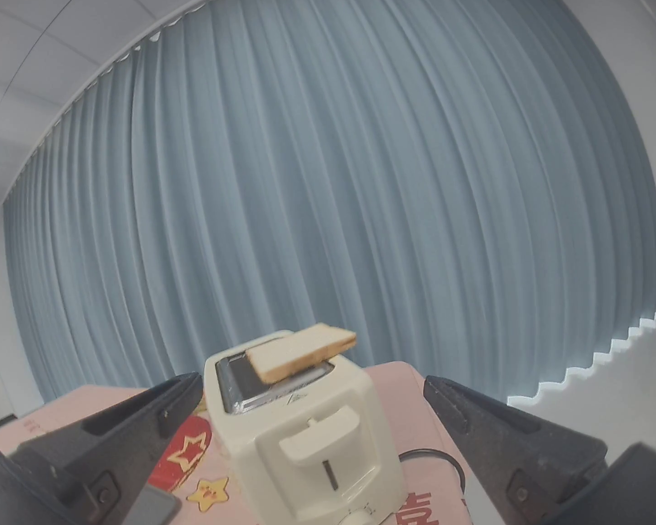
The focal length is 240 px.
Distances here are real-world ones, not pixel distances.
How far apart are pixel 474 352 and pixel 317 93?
4.501 ft

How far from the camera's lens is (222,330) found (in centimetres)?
109.1

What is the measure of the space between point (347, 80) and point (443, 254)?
859mm

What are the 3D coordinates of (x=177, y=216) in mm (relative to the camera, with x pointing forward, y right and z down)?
(1036, -750, -232)

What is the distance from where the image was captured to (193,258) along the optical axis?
1.066 metres

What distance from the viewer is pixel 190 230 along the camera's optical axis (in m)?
1.065

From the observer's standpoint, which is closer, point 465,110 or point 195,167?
point 465,110

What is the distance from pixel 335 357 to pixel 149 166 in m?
1.425

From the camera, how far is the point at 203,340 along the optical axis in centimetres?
104.5

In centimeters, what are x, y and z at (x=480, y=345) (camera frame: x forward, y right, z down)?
(94.3, 69.8, 37.4)

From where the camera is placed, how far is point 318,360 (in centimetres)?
20.3

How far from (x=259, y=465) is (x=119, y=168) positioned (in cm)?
167.1

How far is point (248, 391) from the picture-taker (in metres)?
0.175

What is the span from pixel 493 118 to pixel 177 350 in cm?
189.6

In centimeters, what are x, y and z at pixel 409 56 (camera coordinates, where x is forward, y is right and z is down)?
(85.8, 39.2, -96.0)

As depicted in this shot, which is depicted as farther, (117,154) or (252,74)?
(117,154)

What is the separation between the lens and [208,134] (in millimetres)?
988

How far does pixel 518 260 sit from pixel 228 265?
129.7 centimetres

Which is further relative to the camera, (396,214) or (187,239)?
(187,239)

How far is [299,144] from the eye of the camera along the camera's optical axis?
3.189ft

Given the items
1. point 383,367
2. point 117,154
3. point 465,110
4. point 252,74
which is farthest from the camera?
point 117,154

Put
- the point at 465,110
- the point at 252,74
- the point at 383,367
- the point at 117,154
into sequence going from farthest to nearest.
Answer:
the point at 117,154 → the point at 252,74 → the point at 465,110 → the point at 383,367

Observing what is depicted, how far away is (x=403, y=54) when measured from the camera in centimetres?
86.0
